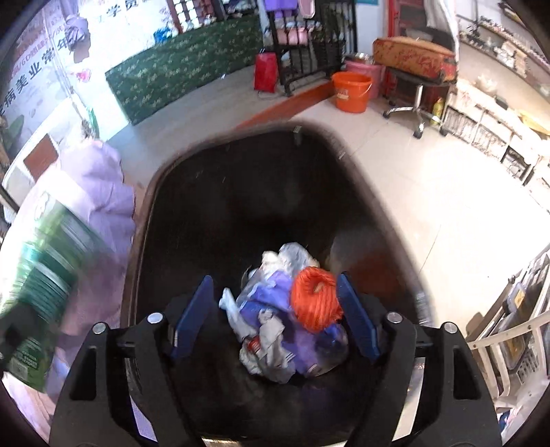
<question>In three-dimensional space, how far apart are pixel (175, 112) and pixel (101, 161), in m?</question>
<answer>About 1.755m.</answer>
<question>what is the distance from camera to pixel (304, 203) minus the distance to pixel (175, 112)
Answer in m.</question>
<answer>About -1.283m.</answer>
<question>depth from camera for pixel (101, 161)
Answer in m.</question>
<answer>About 0.230m.</answer>
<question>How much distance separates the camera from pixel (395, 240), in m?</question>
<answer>About 0.124m.</answer>
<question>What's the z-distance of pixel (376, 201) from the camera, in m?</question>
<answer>About 0.146m.</answer>
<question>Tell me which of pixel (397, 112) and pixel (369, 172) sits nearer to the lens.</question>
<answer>Pixel (369, 172).</answer>
